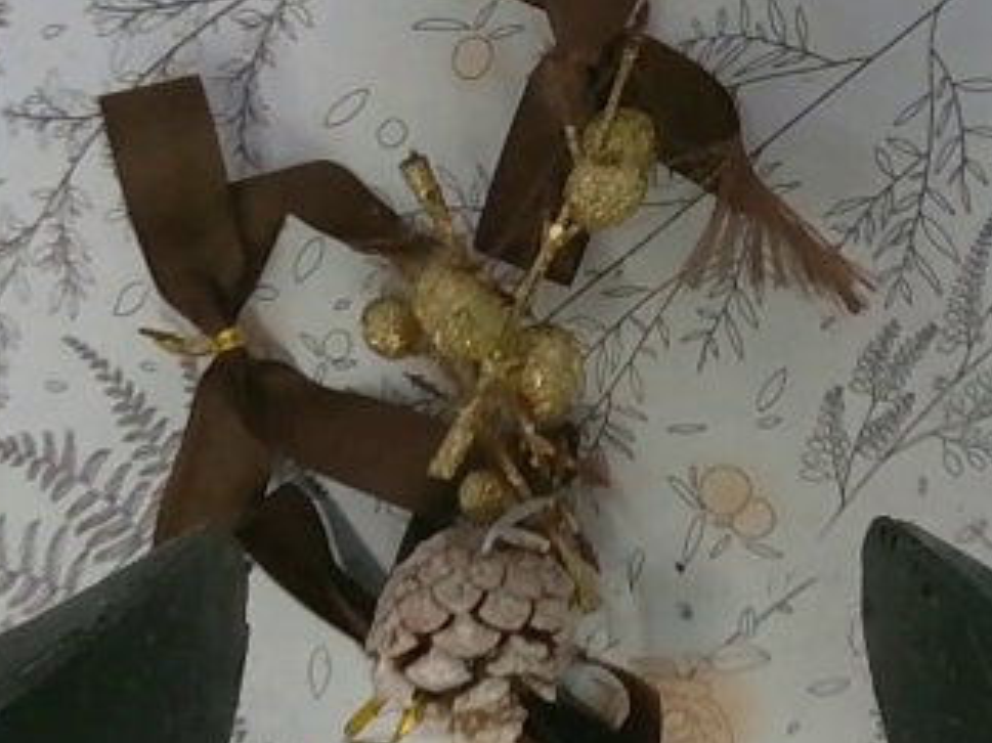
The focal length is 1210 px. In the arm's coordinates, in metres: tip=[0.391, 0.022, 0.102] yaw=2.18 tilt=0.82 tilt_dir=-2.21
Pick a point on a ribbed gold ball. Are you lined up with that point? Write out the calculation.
Ribbed gold ball: pixel (465, 314)
Going straight down, the gripper lands at: (701, 456)
Gap right in the picture ≈ -0.035 m
Gap up in the picture ≈ 0.028 m
Picture right, in the arm's axes = (cos(yaw), sin(yaw)) = (cos(2.18), sin(2.18)) = (-0.572, 0.820)
Picture up, in the arm's axes = (-sin(yaw), cos(yaw)) = (-0.820, -0.572)
Move = gap right · picture right + gap up · picture up = -0.035 · (-0.572, 0.820) + 0.028 · (-0.820, -0.572) = (-0.003, -0.045) m
Goal = tip + move = (0.391, 0.022) + (-0.003, -0.045) = (0.388, -0.023) m
Length of the move = √((-0.003)² + (-0.045)²) = 0.045 m
Lined up (within 0.02 m)? 0.045 ≥ 0.02, so no
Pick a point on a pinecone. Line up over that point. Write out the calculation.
Pinecone: pixel (477, 618)
Going straight down, the gripper lands at: (701, 456)
Gap right in the picture ≈ -0.032 m
Gap up in the picture ≈ -0.025 m
Picture right, in the arm's axes = (cos(yaw), sin(yaw)) = (cos(2.18), sin(2.18)) = (-0.572, 0.820)
Picture up, in the arm's axes = (-sin(yaw), cos(yaw)) = (-0.820, -0.572)
Move = gap right · picture right + gap up · picture up = -0.032 · (-0.572, 0.820) + (-0.025) · (-0.820, -0.572) = (0.039, -0.012) m
Goal = tip + move = (0.391, 0.022) + (0.039, -0.012) = (0.430, 0.010) m
Length of the move = √(0.039² + (-0.012)²) = 0.041 m
Lined up to begin with (within 0.02 m)? 0.041 ≥ 0.02, so no
